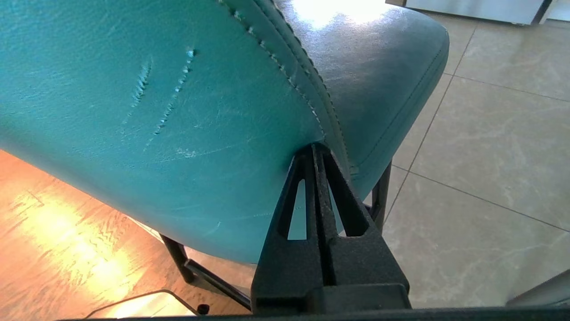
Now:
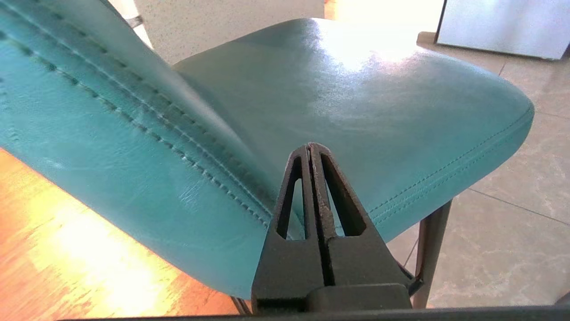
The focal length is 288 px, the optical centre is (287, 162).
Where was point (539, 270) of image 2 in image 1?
[494, 268]
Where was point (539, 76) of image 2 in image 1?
[507, 44]
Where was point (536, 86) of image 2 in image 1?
[504, 57]
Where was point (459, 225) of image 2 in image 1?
[419, 222]
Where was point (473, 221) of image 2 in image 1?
[432, 216]
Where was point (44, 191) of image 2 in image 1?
out of view
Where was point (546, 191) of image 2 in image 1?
[506, 178]
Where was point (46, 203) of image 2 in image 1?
out of view
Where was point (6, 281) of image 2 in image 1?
out of view
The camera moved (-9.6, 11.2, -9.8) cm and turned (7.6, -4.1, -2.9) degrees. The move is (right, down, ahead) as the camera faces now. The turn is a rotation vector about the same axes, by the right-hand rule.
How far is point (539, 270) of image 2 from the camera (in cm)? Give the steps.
In image 1: (494, 268)
Lens distortion: small
Corrected for the turn = (494, 268) rotated by (-7.6, 4.1, 2.9) degrees = (535, 334)
Disparity in y = 334 - 270 = 64 px
Pixels from centre = 334 - 162 = 172 px
Depth = (focal length * move down - pixels from centre * move ahead) / disparity = (288 * 11.2 - 172 * (-9.8)) / 64 = (3225.6 - (-1685.6)) / 64 = 4911.2 / 64 = 76.7 cm
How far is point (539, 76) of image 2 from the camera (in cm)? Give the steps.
In image 1: (507, 44)
Lens distortion: small
Corrected for the turn = (507, 44) rotated by (-7.6, 4.1, 2.9) degrees = (536, 93)
Disparity in y = 93 - 76 = 17 px
Pixels from centre = 93 - 162 = -69 px
Depth = (focal length * move down - pixels from centre * move ahead) / disparity = (288 * 11.2 - (-69) * (-9.8)) / 17 = (3225.6 - 676.2) / 17 = 2549.4 / 17 = 150.0 cm
